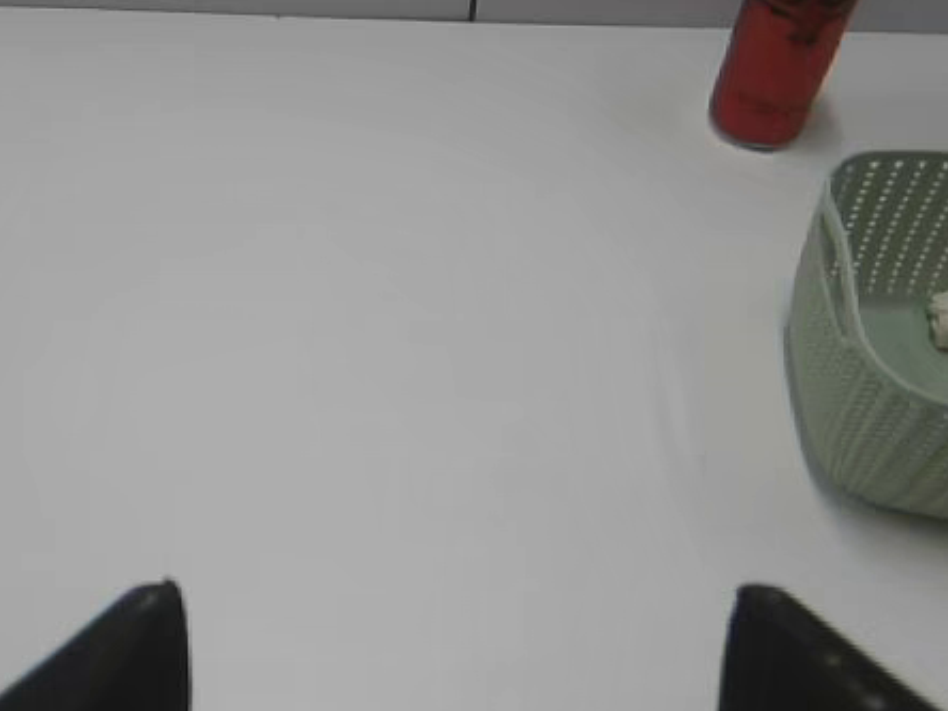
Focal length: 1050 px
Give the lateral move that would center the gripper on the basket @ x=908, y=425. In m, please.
Just about 0.174 meters right.
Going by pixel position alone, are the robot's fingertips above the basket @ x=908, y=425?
No.
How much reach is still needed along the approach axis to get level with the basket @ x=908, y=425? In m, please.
0.263 meters ahead.
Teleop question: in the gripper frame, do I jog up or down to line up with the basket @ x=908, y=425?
Shift down.
